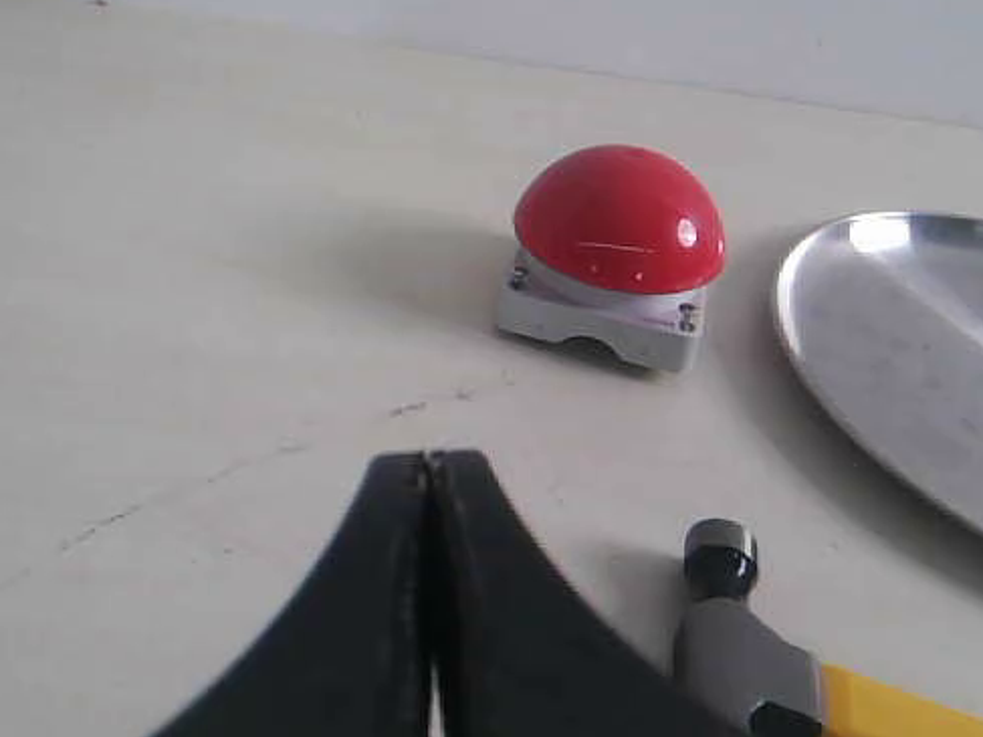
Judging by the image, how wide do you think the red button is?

Roughly 8.8 centimeters

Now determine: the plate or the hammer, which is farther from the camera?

The plate

